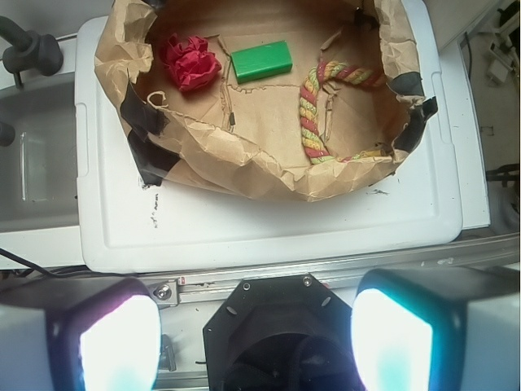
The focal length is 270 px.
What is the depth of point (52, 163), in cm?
29.4
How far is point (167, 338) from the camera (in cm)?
27.5
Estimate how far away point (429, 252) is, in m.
0.28
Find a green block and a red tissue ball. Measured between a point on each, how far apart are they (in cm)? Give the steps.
Green block: at (260, 60), depth ~ 28.3 cm
Red tissue ball: at (189, 60), depth ~ 25.6 cm
Difference in the image plane ~ 7.2 cm
Depth difference = 28.3 - 25.6 = 2.7 cm
Distance = sqrt(difference in the image plane**2 + depth difference**2) = sqrt(7.2**2 + 2.7**2) = 7.7 cm
